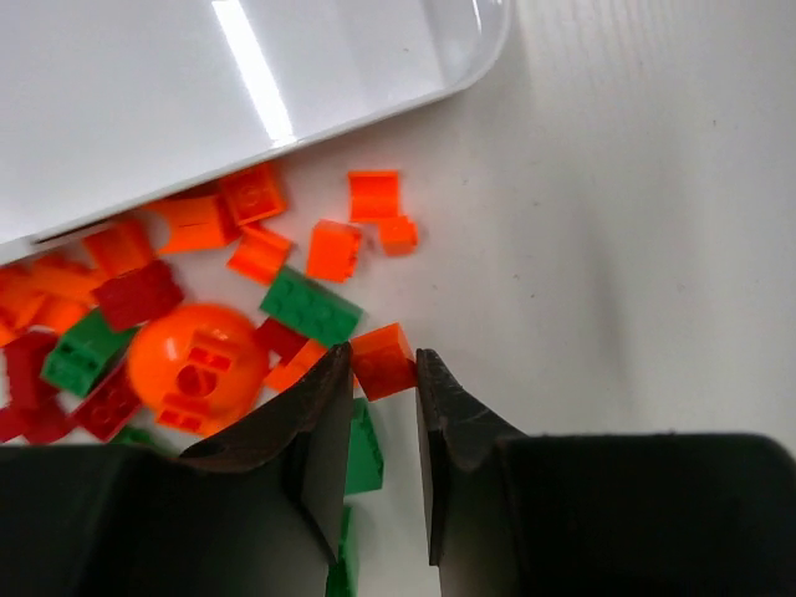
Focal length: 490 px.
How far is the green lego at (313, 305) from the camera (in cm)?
16.3
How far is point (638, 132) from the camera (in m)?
0.152
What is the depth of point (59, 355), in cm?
16.1
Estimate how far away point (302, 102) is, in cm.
14.7
